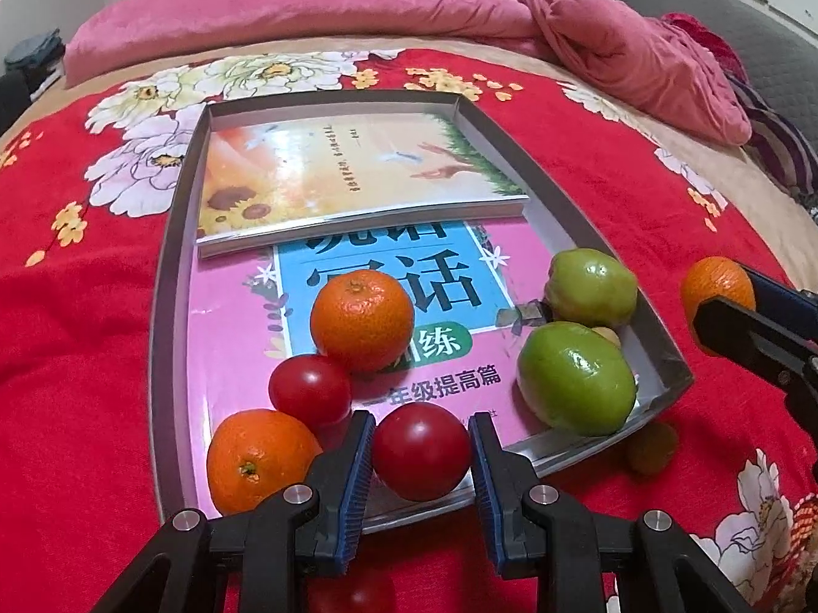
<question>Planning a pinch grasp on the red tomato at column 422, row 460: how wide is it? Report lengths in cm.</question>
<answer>2.9 cm</answer>
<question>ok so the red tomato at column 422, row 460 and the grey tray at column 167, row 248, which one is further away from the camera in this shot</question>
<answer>the grey tray</answer>
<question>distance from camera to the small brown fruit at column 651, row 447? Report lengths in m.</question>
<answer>0.146 m</answer>
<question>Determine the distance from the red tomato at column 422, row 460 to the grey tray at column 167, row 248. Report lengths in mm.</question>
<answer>144 mm</answer>
